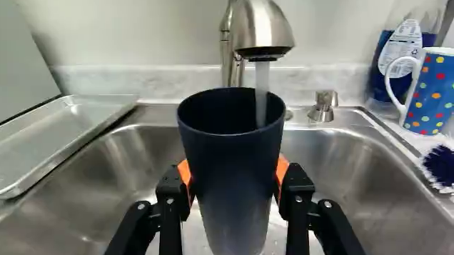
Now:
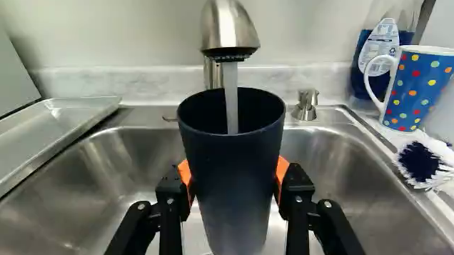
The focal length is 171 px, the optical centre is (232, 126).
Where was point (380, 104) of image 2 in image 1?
[402, 107]
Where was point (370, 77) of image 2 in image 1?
[391, 79]
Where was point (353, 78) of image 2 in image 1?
[373, 79]
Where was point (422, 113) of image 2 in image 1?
[446, 117]
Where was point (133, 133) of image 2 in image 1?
[150, 131]
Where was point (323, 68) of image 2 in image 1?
[341, 68]
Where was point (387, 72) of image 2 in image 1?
[409, 74]
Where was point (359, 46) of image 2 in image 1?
[379, 47]
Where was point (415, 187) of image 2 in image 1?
[440, 192]
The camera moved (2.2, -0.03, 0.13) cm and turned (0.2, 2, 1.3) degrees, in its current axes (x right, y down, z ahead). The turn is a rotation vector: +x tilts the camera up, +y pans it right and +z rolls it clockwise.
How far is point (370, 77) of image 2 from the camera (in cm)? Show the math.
Match in image 1: (391, 79)
Lens distortion: small
Corrected for the turn = (391, 79) rotated by (-0.2, -2, -1.3) degrees = (379, 78)
Parallax in x = 379 - 370 = 9 px, too small to triangulate
Depth by eye ≈ 34.7 cm
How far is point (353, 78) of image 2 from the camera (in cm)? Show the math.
Match in image 1: (373, 79)
Lens distortion: small
Corrected for the turn = (373, 79) rotated by (-0.2, -2, -1.3) degrees = (362, 78)
Parallax in x = 362 - 353 = 9 px, too small to triangulate
Depth by eye ≈ 38.8 cm
